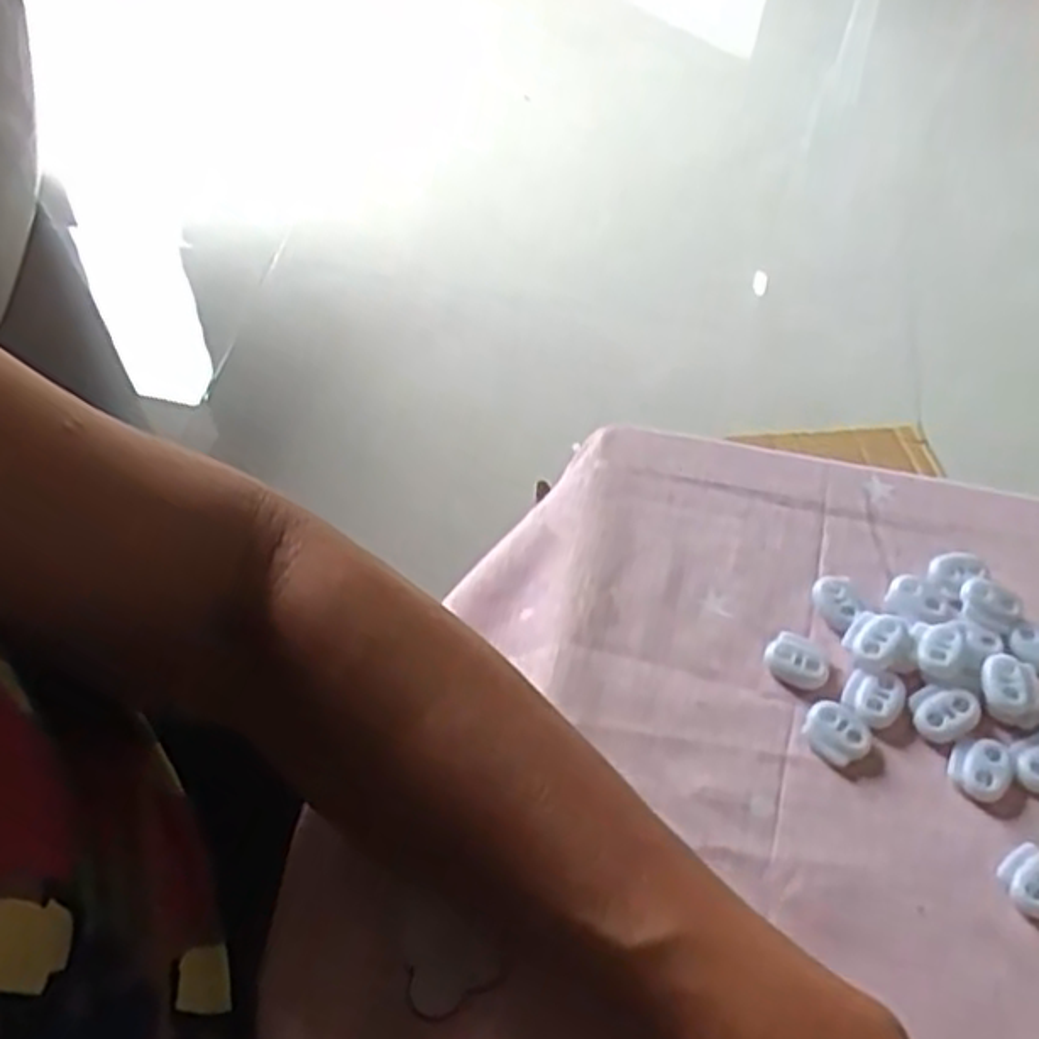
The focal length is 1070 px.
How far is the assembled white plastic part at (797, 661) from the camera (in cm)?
37.4
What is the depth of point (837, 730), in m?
0.356
